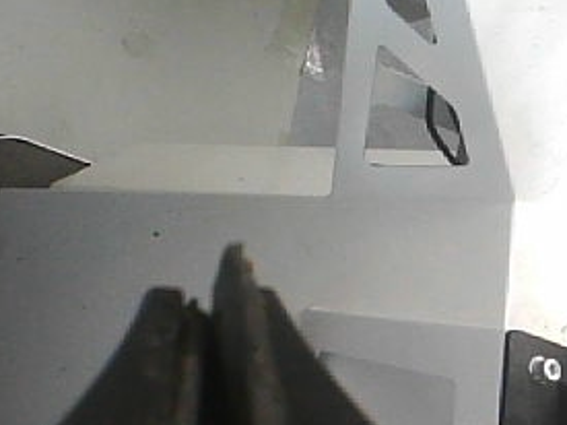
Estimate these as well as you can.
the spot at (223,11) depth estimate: 125.2 cm.
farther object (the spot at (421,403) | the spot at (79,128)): The spot at (79,128).
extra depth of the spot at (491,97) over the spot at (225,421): 35.0 cm.
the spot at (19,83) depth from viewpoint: 107.7 cm.
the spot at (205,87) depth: 121.7 cm.
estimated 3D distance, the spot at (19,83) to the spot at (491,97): 73.0 cm.
